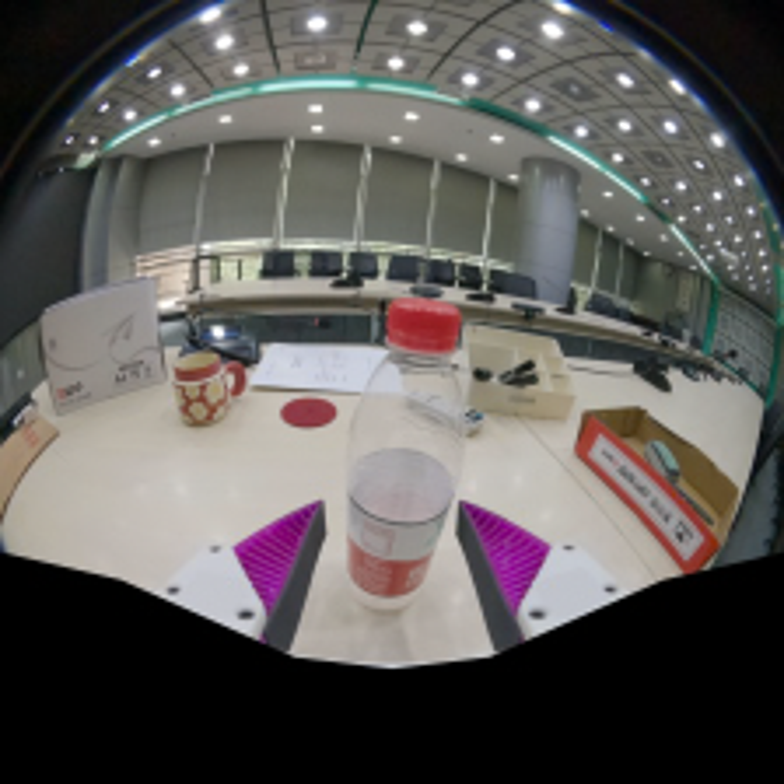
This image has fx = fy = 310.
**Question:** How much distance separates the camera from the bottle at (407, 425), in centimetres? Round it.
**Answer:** 13 cm

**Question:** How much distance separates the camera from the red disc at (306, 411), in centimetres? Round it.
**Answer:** 47 cm

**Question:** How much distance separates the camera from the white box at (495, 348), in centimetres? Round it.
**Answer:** 57 cm

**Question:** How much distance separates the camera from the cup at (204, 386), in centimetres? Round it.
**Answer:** 37 cm

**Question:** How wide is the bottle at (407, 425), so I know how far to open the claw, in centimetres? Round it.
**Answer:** 5 cm

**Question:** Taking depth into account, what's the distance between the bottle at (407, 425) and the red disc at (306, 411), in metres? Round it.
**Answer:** 0.37 m

